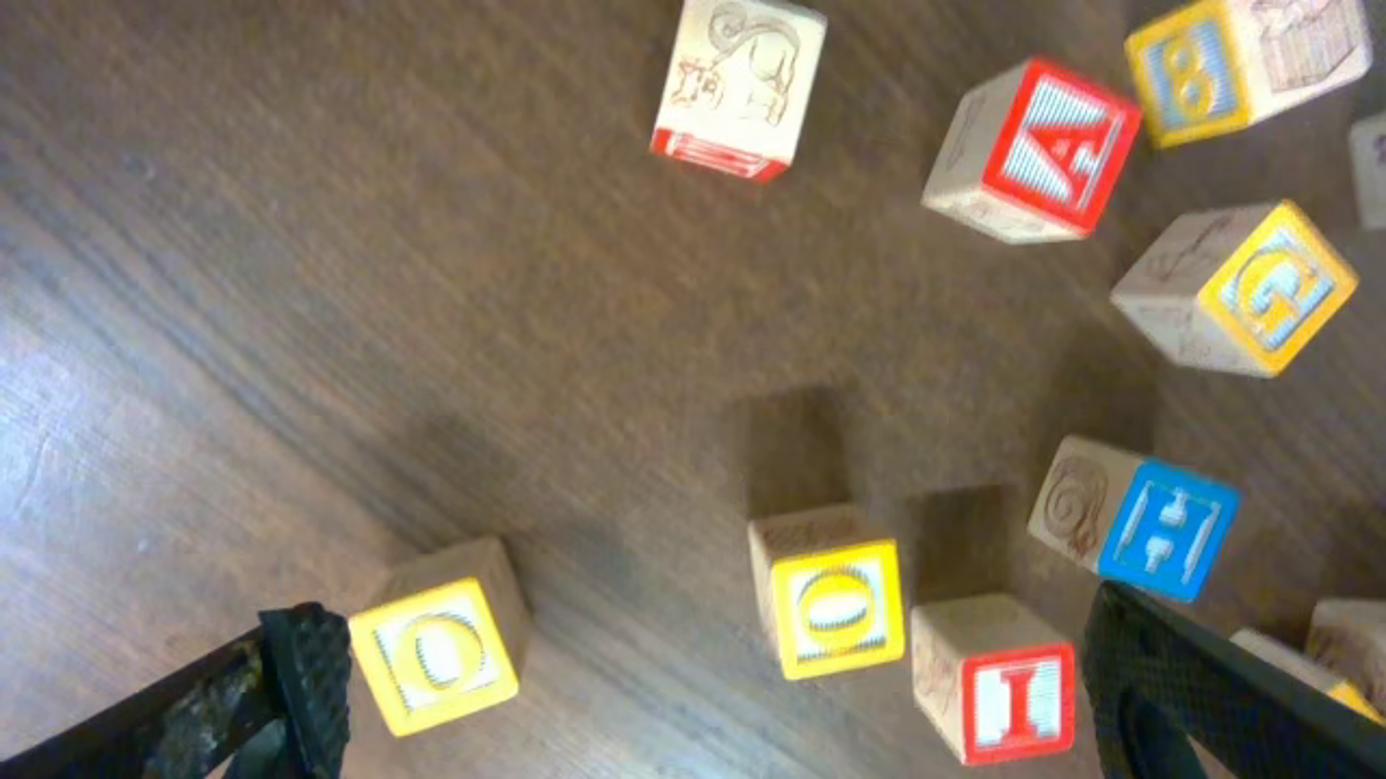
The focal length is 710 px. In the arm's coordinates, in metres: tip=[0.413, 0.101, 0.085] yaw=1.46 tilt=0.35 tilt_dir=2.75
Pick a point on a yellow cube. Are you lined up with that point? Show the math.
Yellow cube: at (826, 565)
Where the gripper would land: (652, 473)
Error right in the picture ≈ 0.039 m
Error up in the picture ≈ -0.016 m
Picture right, in the arm's axes = (cos(yaw), sin(yaw)) = (cos(1.46), sin(1.46)) = (0.111, 0.994)
Picture up, in the arm's axes = (-sin(yaw), cos(yaw)) = (-0.994, 0.111)
Move = error right × picture right + error up × picture up = 0.039 × (0.111, 0.994) + (-0.016) × (-0.994, 0.111) = (0.020, 0.037) m
Target = tip + move = (0.413, 0.101) + (0.020, 0.037) = (0.433, 0.138) m
Length of the move = √(0.020² + 0.037²) = 0.042 m
Lined up (within 0.02 m)? 0.042 ≥ 0.02, so no
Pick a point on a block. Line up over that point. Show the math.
Block: at (1228, 293)
Where the gripper would land: (652, 473)
Error right in the picture ≈ 0.137 m
Error up in the picture ≈ 0.049 m
Picture right, in the arm's axes = (cos(yaw), sin(yaw)) = (cos(1.46), sin(1.46)) = (0.111, 0.994)
Picture up, in the arm's axes = (-sin(yaw), cos(yaw)) = (-0.994, 0.111)
Move = error right × picture right + error up × picture up = 0.137 × (0.111, 0.994) + 0.049 × (-0.994, 0.111) = (-0.033, 0.142) m
Target = tip + move = (0.413, 0.101) + (-0.033, 0.142) = (0.380, 0.243) m
Length of the move = √((-0.033)² + 0.142²) = 0.146 m
Lined up to begin with (within 0.02 m)? 0.146 ≥ 0.02, so no
